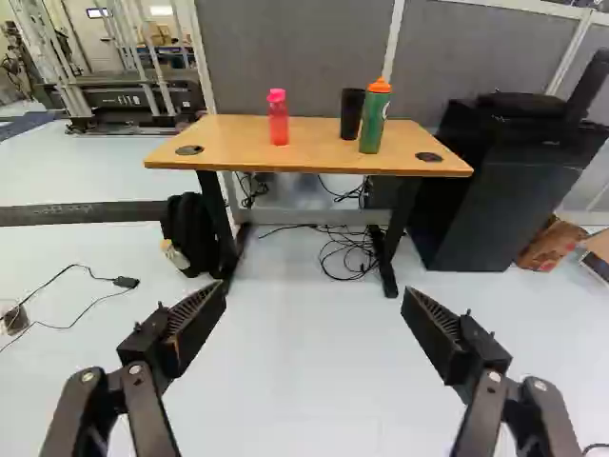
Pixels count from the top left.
The real-world width of the green bottle is close to 7.8cm.
The black cup sits 82.8cm from the camera.
Looking through the camera, the table is about 85.0cm away.
